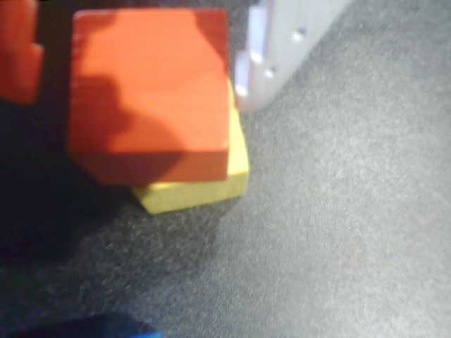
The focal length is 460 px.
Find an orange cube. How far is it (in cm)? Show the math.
Location: (149, 117)
Endpoints: (70, 97), (227, 97)
Size in the image = 227 - 70 = 157 px
Actual size: about 3.2 cm
Depth = focal length * actual size / size in the image = 460 * 3.2 / 157 = 9.4 cm
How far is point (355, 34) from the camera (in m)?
0.163
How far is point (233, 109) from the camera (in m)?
0.123
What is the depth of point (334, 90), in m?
0.157
